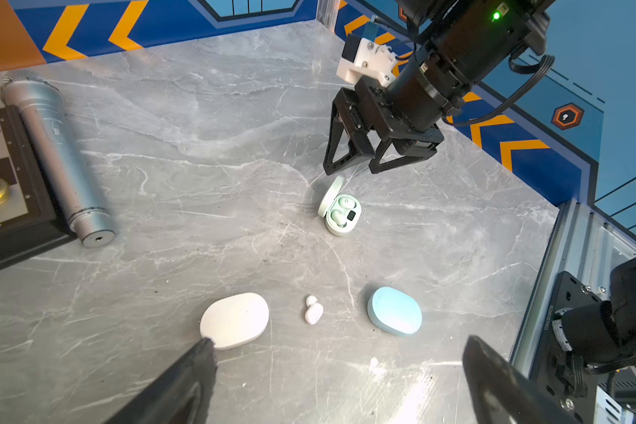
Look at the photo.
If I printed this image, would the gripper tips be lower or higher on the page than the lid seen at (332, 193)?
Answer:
Lower.
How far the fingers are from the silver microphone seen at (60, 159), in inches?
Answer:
13.8 inches.
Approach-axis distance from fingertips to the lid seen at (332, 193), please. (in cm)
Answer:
23.7 centimetres.
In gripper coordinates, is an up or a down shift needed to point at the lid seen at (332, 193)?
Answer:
Down.
